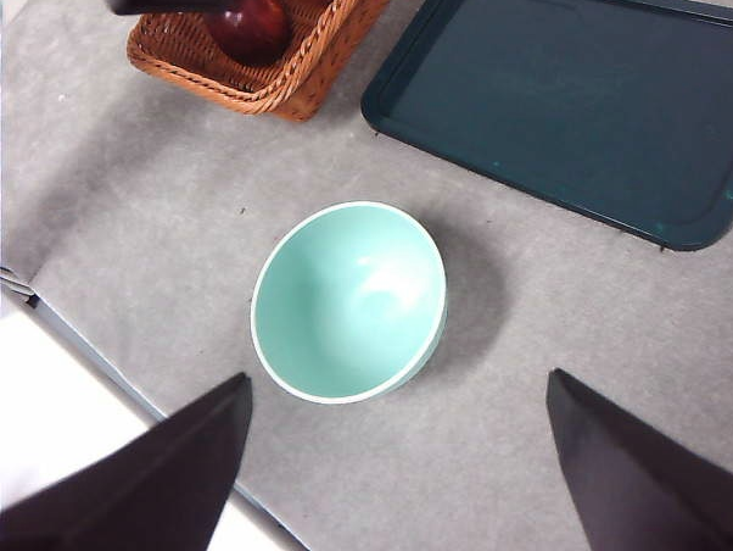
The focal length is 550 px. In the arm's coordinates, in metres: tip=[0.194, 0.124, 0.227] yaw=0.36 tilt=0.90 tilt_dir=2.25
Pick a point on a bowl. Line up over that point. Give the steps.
Bowl: at (350, 301)
Going straight down, the gripper lands at: (539, 475)
Gap right in the picture ≈ -0.111 m
Gap up in the picture ≈ 0.109 m
Picture right, in the arm's axes = (cos(yaw), sin(yaw)) = (cos(0.36), sin(0.36)) = (0.936, 0.352)
Picture up, in the arm's axes = (-sin(yaw), cos(yaw)) = (-0.352, 0.936)
Move = gap right × picture right + gap up × picture up = -0.111 × (0.936, 0.352) + 0.109 × (-0.352, 0.936) = (-0.142, 0.063) m
Target = tip + move = (0.194, 0.124) + (-0.142, 0.063) = (0.052, 0.187) m
Distance to move = √((-0.142)² + 0.063²) = 0.155 m
Lined up already (within 0.02 m)? 0.155 ≥ 0.02, so no
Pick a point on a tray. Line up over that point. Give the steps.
Tray: at (572, 88)
Going straight down, the gripper lands at: (539, 475)
Gap right in the picture ≈ 0.050 m
Gap up in the picture ≈ 0.241 m
Picture right, in the arm's axes = (cos(yaw), sin(yaw)) = (cos(0.36), sin(0.36)) = (0.936, 0.352)
Picture up, in the arm's axes = (-sin(yaw), cos(yaw)) = (-0.352, 0.936)
Move = gap right × picture right + gap up × picture up = 0.050 × (0.936, 0.352) + 0.241 × (-0.352, 0.936) = (-0.038, 0.243) m
Target = tip + move = (0.194, 0.124) + (-0.038, 0.243) = (0.156, 0.367) m
Distance to move = √((-0.038)² + 0.243²) = 0.246 m
Lined up already (within 0.02 m)? 0.246 ≥ 0.02, so no
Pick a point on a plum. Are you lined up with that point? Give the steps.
Plum: at (250, 21)
Going straight down, the gripper lands at: (539, 475)
Gap right in the picture ≈ -0.173 m
Gap up in the picture ≈ 0.324 m
Picture right, in the arm's axes = (cos(yaw), sin(yaw)) = (cos(0.36), sin(0.36)) = (0.936, 0.352)
Picture up, in the arm's axes = (-sin(yaw), cos(yaw)) = (-0.352, 0.936)
Move = gap right × picture right + gap up × picture up = -0.173 × (0.936, 0.352) + 0.324 × (-0.352, 0.936) = (-0.276, 0.242) m
Target = tip + move = (0.194, 0.124) + (-0.276, 0.242) = (-0.082, 0.366) m
Distance to move = √((-0.276)² + 0.242²) = 0.367 m
Lined up (within 0.02 m)? 0.367 ≥ 0.02, so no
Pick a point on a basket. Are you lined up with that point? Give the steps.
Basket: at (283, 89)
Going straight down, the gripper lands at: (539, 475)
Gap right in the picture ≈ -0.137 m
Gap up in the picture ≈ 0.246 m
Picture right, in the arm's axes = (cos(yaw), sin(yaw)) = (cos(0.36), sin(0.36)) = (0.936, 0.352)
Picture up, in the arm's axes = (-sin(yaw), cos(yaw)) = (-0.352, 0.936)
Move = gap right × picture right + gap up × picture up = -0.137 × (0.936, 0.352) + 0.246 × (-0.352, 0.936) = (-0.215, 0.182) m
Target = tip + move = (0.194, 0.124) + (-0.215, 0.182) = (-0.021, 0.306) m
Distance to move = √((-0.215)² + 0.182²) = 0.282 m
Lined up (within 0.02 m)? 0.282 ≥ 0.02, so no
